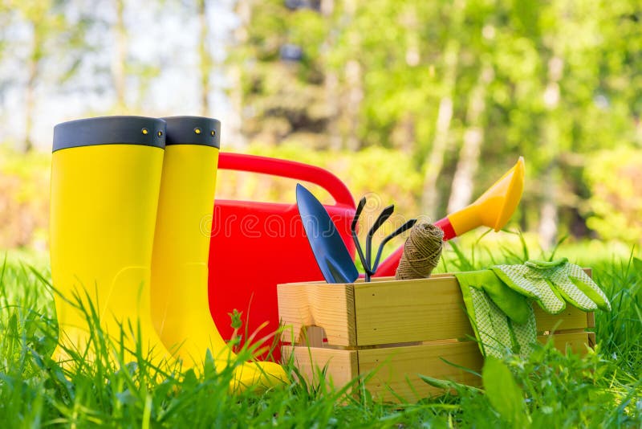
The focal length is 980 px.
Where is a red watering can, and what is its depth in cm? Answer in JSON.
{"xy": [265, 245], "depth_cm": 116.3}
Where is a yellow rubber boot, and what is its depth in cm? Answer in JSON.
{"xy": [193, 254], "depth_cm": 108.6}
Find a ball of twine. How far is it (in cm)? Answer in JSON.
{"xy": [420, 252], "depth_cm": 104.6}
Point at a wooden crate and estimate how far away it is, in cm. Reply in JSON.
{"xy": [398, 332], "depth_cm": 99.0}
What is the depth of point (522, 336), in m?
1.03
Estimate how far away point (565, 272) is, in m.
1.06
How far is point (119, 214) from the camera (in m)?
1.02
